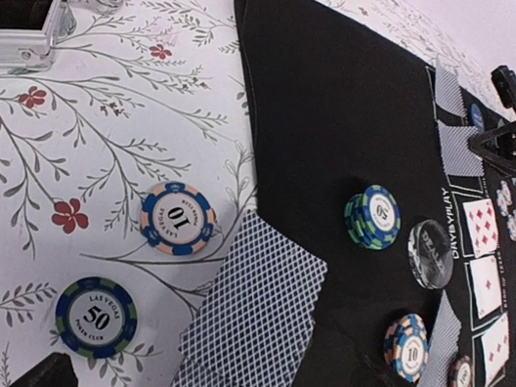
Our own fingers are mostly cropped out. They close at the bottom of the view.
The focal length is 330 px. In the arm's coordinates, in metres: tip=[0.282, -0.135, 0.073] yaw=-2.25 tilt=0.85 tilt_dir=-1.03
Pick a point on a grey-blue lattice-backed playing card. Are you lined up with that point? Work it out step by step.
Grey-blue lattice-backed playing card: at (242, 338)
Spot straight below the gripper: (161, 353)
Gap right in the picture ≈ 0.039 m
Gap up in the picture ≈ 0.008 m
Picture right, in the arm's axes = (cos(yaw), sin(yaw)) = (cos(-2.25), sin(-2.25)) = (-0.628, -0.778)
Picture up, in the arm's axes = (-sin(yaw), cos(yaw)) = (0.778, -0.628)
Move = gap right * picture right + gap up * picture up = 0.039 * (-0.628, -0.778) + 0.008 * (0.778, -0.628) = (-0.018, -0.035) m
Target = tip + move = (0.282, -0.135) + (-0.018, -0.035) = (0.264, -0.170) m
Distance to move = sqrt((-0.018)^2 + (-0.035)^2) = 0.039 m
Lined up (within 0.02 m)? 0.039 >= 0.02, so no
